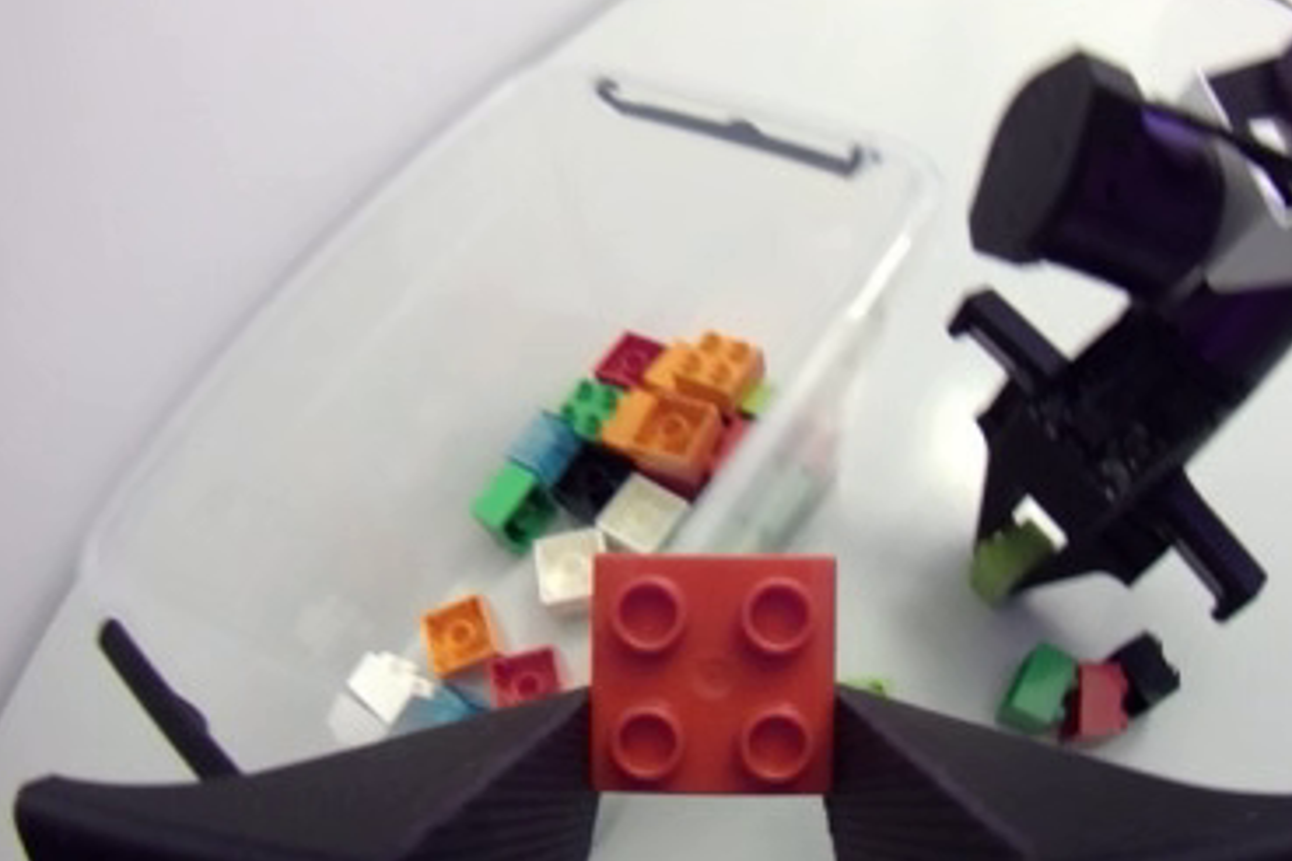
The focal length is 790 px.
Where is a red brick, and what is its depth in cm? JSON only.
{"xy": [716, 656], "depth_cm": 10.0}
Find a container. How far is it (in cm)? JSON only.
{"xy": [726, 127], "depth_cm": 28.1}
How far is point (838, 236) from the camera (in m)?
0.295
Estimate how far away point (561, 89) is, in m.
0.297
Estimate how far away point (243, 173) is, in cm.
43.7
